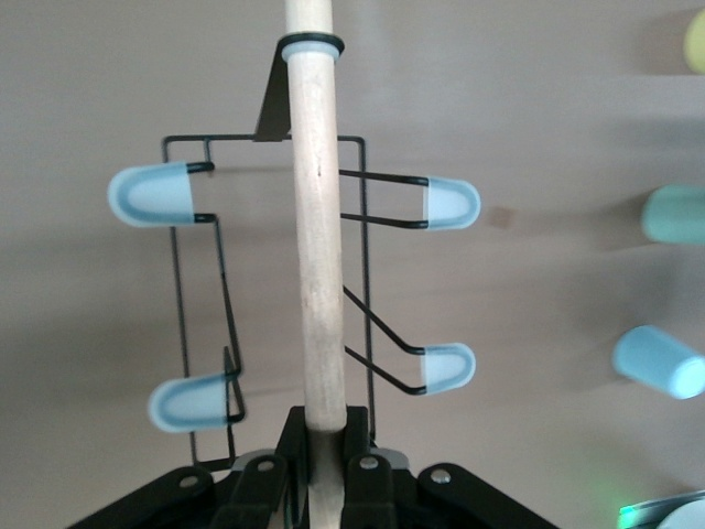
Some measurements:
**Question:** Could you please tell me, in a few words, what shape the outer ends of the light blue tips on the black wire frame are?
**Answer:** Rounded, like a U

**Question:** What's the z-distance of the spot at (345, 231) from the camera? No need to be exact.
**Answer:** Approximately 461 millimetres.

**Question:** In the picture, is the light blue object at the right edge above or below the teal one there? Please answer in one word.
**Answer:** Below

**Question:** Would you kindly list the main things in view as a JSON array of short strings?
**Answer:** ["pale wooden rod", "black wire frame with light blue tips", "black gripper", "teal object", "light blue object", "yellow object", "object with a green glow"]

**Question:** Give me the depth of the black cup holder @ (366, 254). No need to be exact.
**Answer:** Approximately 474 millimetres.

